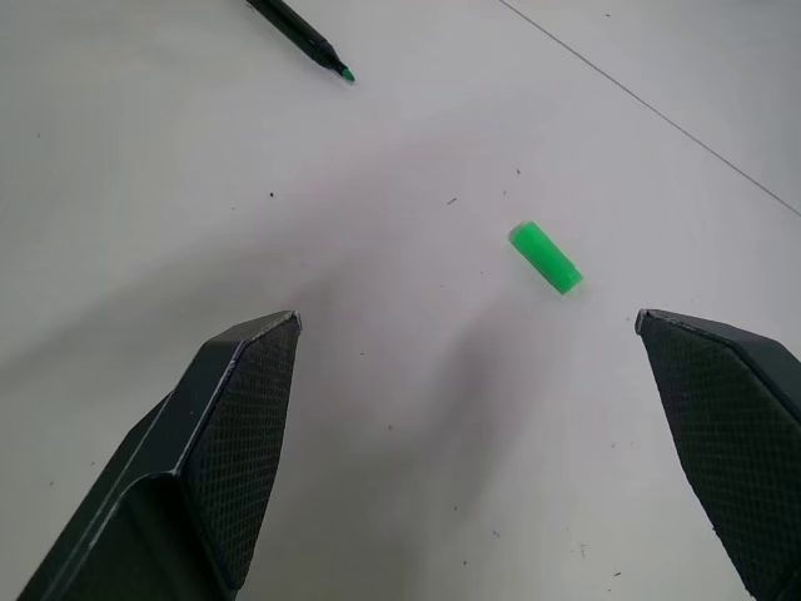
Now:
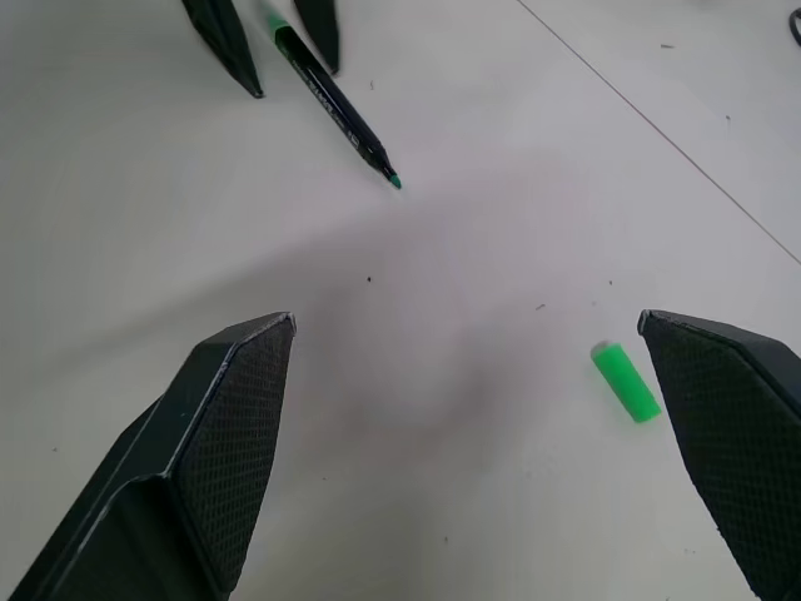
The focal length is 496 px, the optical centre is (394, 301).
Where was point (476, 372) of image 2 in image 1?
[398, 265]
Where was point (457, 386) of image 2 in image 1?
[380, 279]
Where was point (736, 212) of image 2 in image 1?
[629, 99]
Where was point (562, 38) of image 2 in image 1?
out of view
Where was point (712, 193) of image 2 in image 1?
[605, 84]
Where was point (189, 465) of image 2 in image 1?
on the gripper
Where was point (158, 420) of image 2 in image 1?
on the gripper
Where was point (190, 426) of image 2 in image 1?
on the gripper
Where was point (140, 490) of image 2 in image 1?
on the gripper
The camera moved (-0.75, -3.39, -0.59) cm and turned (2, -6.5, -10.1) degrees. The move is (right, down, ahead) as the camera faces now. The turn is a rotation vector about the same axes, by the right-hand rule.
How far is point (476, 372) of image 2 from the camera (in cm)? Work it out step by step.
Same point in image 1: (398, 265)
Lens distortion: small
With the camera's turn undone = (398, 265) rotated by (-2, 6.5, 10.1) degrees = (459, 288)
Disparity in y = 288 - 372 = -84 px
Pixels from centre = 288 - 301 = -13 px
Depth = (focal length × move down - pixels from centre × move ahead) / disparity = (496 × (-3.39) - (-13) × (-0.59)) / (-84) = (-1681.44 - 7.67) / (-84) = -1689.11 / (-84) = 20.1 cm
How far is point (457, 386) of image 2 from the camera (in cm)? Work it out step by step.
Same point in image 1: (380, 279)
Lens distortion: small
With the camera's turn undone = (380, 279) rotated by (-2, 6.5, 10.1) degrees = (439, 299)
Disparity in y = 299 - 386 = -87 px
Pixels from centre = 299 - 301 = -2 px
Depth = (focal length × move down - pixels from centre × move ahead) / disparity = (496 × (-3.39) - (-2) × (-0.59)) / (-87) = (-1681.44 - 1.18) / (-87) = -1682.62 / (-87) = 19.3 cm
